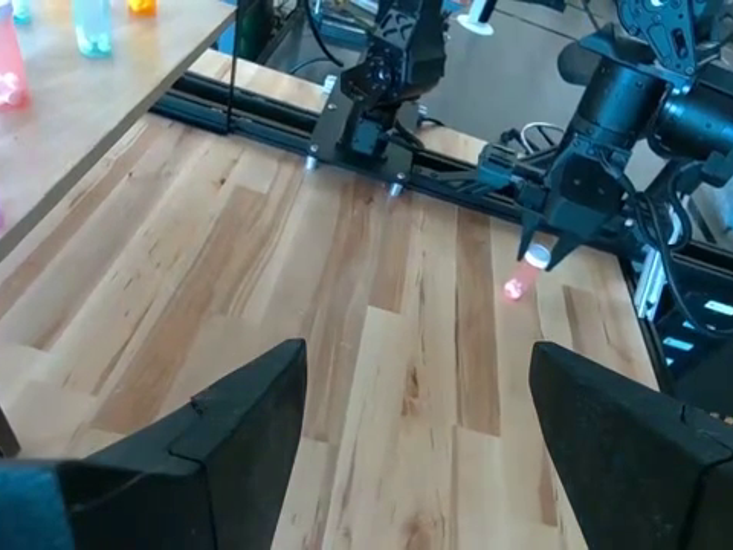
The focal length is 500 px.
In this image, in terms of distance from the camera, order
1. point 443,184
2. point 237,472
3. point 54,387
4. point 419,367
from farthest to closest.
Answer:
point 443,184 > point 419,367 > point 54,387 > point 237,472

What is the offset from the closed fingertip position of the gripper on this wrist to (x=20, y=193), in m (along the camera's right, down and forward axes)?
(-0.195, -0.063, 0.155)

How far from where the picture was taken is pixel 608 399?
0.076 metres

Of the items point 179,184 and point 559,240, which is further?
point 179,184

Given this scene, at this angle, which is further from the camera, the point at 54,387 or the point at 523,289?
the point at 523,289

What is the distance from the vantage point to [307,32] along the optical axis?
2.558 m

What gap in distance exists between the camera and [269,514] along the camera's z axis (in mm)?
82

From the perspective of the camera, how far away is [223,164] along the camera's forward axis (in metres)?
0.560

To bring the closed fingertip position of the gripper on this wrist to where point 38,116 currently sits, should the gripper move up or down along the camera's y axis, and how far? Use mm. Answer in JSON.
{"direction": "up", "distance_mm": 116}

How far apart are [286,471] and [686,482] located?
6.4 centimetres

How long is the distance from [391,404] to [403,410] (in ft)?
0.037

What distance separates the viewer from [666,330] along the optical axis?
2.297 ft

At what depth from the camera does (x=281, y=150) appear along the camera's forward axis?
0.605 m

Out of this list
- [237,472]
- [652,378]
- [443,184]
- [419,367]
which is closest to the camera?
[237,472]

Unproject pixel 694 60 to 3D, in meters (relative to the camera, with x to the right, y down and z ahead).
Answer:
(0.242, -0.158, 0.354)

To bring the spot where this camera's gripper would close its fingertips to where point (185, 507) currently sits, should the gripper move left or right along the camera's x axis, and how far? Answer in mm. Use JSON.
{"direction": "left", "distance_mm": 33}

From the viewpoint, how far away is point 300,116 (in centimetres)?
63.2

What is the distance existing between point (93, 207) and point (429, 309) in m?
0.333

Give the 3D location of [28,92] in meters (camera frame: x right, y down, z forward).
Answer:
(-0.214, -0.116, 0.319)

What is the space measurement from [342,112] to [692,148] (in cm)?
40.8

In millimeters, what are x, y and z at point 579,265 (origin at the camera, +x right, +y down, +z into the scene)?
(265, -12, 605)

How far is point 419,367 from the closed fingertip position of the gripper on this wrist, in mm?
339

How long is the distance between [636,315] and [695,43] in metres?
0.318

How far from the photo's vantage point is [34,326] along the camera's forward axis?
375 millimetres

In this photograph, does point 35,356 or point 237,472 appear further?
point 35,356

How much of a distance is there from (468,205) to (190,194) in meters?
0.329

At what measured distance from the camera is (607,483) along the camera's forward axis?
0.252ft
